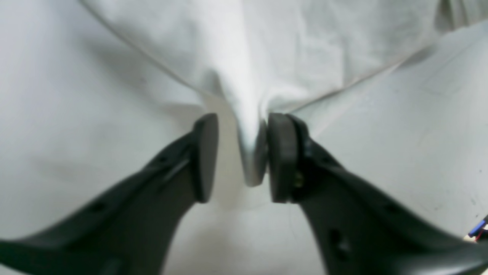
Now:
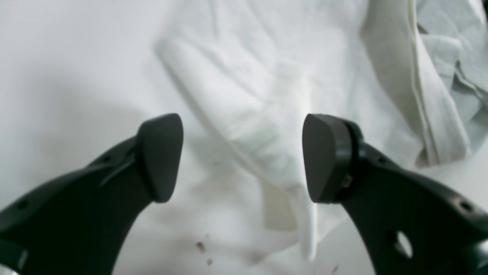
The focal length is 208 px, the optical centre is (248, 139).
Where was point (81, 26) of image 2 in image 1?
out of view
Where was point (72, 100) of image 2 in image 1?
out of view
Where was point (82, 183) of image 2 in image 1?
on the gripper
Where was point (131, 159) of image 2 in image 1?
on the gripper
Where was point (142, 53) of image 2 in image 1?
out of view
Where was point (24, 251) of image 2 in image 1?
on the gripper
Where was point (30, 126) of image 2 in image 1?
out of view
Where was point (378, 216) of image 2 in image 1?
on the gripper
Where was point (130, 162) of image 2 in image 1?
on the gripper
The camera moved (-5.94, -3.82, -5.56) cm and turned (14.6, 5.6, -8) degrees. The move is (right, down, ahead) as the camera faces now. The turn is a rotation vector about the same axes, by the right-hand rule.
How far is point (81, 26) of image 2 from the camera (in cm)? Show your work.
Same point in image 1: out of view, so can't triangulate
Depth ≈ 19.9 cm
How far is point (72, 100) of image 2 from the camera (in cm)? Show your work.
Same point in image 1: out of view, so can't triangulate
Depth ≈ 19.9 cm
